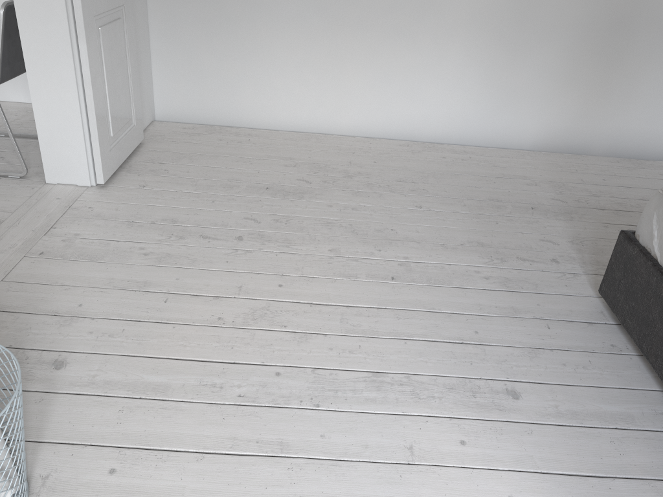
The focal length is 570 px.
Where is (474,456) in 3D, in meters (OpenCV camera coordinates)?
(0.38, 0.57, 1.55)

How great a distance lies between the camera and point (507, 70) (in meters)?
3.62

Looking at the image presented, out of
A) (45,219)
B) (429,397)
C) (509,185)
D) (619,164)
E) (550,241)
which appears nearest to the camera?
(429,397)

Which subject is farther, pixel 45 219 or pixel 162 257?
pixel 45 219

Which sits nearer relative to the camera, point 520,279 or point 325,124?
point 520,279

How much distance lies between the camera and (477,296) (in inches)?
87.8

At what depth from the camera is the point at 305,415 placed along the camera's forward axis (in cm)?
162

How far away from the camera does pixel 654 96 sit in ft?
12.1

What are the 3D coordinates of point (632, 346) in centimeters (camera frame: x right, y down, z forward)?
(106, 35, 203)

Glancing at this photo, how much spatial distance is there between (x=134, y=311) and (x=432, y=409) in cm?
105

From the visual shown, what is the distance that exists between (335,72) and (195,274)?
76.8 inches

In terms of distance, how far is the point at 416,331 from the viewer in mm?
2003

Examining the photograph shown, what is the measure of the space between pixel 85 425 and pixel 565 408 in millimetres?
1379

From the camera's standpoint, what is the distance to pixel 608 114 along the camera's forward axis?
12.3ft

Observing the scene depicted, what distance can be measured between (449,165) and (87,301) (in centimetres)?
223

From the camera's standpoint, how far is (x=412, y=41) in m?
3.54

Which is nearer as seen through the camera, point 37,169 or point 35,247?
point 35,247

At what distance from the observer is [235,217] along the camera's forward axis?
8.69 ft

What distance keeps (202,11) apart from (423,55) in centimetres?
138

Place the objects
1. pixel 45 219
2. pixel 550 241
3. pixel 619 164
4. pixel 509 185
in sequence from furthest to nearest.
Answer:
pixel 619 164
pixel 509 185
pixel 550 241
pixel 45 219

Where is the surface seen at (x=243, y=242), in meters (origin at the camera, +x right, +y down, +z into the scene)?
(-0.38, -0.02, 2.45)

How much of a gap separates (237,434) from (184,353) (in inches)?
14.8

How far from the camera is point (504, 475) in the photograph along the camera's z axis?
150 cm
